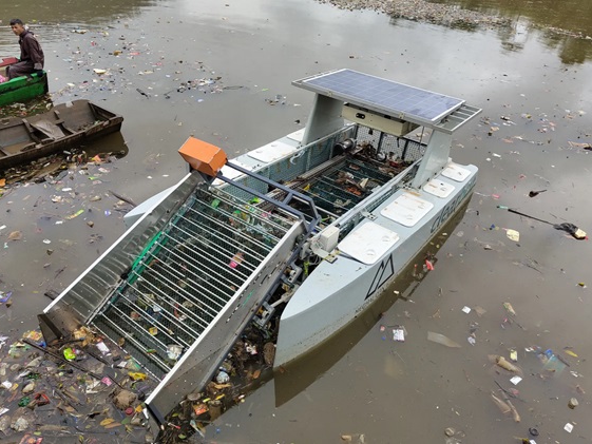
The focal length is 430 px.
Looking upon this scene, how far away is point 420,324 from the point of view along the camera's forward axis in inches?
211

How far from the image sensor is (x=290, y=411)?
14.1 feet

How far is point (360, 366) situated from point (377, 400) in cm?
43

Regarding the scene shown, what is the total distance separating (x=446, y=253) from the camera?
656 centimetres

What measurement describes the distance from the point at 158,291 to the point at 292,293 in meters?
1.44

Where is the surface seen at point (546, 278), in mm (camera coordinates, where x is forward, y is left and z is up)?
(6242, -3581, -816)

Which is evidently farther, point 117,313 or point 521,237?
point 521,237

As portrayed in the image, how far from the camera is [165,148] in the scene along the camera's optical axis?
27.6 feet

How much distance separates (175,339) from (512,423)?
3482mm

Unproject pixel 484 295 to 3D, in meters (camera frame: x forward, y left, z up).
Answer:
(5.87, -2.55, -1.00)

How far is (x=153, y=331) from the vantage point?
14.8 ft

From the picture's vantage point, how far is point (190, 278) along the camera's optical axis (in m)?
4.69

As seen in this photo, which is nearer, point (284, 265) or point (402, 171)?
point (284, 265)

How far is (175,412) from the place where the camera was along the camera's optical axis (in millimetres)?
3995

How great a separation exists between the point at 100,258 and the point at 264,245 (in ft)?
5.47

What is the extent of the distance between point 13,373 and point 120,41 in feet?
37.9

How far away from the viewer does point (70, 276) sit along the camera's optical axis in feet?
17.9

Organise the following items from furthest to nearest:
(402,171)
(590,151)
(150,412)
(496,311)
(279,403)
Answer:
(590,151)
(402,171)
(496,311)
(279,403)
(150,412)

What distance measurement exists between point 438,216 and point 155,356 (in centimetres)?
406

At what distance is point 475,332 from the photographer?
5.32 metres

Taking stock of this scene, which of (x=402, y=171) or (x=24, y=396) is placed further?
(x=402, y=171)

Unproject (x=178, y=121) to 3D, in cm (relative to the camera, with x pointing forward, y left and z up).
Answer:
(928, 251, 215)

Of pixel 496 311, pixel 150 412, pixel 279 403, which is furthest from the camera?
pixel 496 311
